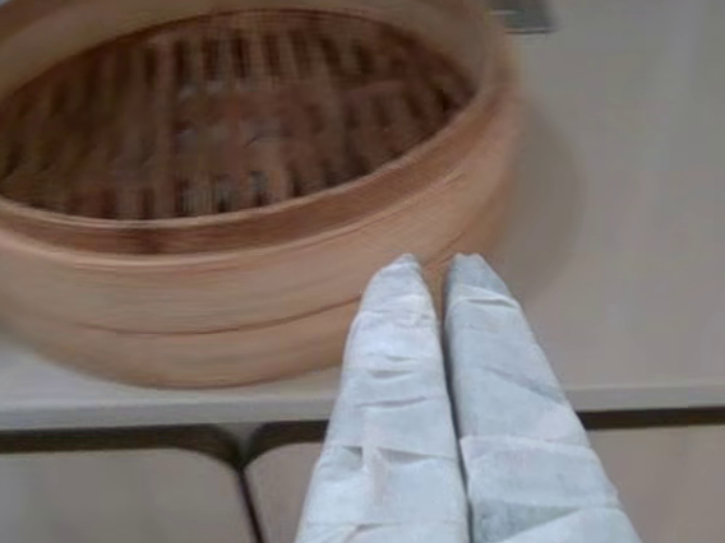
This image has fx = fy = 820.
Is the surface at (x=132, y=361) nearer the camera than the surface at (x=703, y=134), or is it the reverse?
surface at (x=132, y=361)
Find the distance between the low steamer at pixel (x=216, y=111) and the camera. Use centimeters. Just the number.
45.4
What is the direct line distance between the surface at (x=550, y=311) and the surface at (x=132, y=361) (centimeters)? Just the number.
18.9
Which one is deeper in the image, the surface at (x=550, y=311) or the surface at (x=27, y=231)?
surface at (x=550, y=311)
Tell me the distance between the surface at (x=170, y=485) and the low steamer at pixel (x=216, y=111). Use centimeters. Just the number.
20.3
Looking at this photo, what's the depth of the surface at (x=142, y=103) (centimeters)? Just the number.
46.3
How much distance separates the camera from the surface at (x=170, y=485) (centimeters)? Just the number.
37.2
